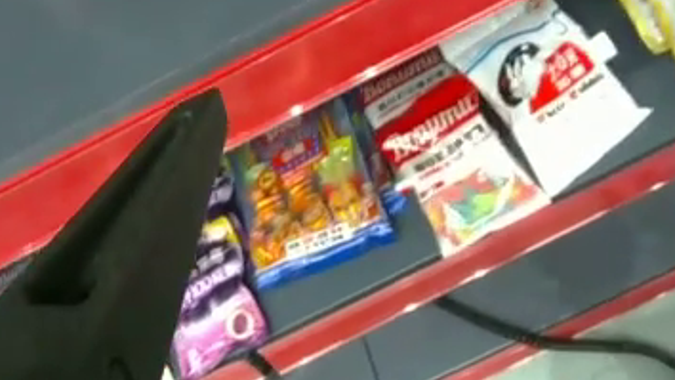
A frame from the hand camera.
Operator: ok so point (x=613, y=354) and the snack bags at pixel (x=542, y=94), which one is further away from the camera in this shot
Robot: point (x=613, y=354)
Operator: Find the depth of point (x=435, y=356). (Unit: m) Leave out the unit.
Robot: 1.027
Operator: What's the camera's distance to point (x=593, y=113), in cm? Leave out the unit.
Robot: 61.9
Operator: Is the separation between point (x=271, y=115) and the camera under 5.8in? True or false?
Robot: false
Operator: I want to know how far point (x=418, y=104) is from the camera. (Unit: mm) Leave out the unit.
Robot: 687
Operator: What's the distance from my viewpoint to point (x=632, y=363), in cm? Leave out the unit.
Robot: 98.9
